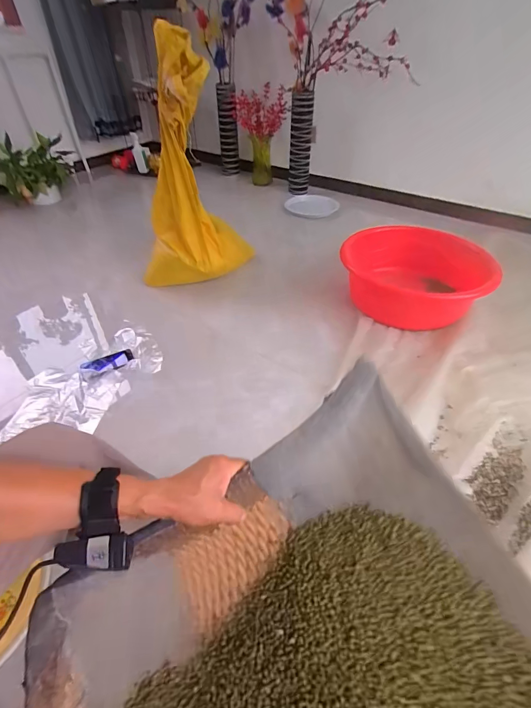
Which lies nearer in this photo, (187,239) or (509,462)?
(509,462)

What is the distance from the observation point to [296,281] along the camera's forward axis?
188.5 cm

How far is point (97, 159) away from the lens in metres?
2.403

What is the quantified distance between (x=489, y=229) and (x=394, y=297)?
106.4 cm

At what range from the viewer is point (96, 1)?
1.801m

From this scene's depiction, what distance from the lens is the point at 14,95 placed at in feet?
6.123

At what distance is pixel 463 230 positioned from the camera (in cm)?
183.3

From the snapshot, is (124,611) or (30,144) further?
(30,144)

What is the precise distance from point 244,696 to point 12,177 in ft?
7.936

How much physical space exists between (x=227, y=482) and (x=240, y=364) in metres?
0.738

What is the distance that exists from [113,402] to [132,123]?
7.087 feet

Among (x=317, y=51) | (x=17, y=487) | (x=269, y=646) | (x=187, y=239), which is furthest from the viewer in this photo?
(x=317, y=51)

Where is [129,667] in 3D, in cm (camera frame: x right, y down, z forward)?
(-16.7, 38.7, 44.0)

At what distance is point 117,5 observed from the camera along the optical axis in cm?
170.2

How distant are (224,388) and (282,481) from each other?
680 millimetres

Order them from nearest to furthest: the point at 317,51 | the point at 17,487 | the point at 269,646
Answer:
the point at 17,487
the point at 269,646
the point at 317,51

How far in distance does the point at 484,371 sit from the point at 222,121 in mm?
2136

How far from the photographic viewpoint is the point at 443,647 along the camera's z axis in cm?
32.9

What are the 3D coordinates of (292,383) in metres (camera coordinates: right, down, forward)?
(0.084, 0.092, 1.100)

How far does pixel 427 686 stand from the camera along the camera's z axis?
319 millimetres

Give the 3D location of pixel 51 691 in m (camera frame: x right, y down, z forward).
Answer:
(-0.227, 0.358, 0.378)

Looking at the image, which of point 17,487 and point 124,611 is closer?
point 17,487

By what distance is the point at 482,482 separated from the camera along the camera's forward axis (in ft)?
2.812
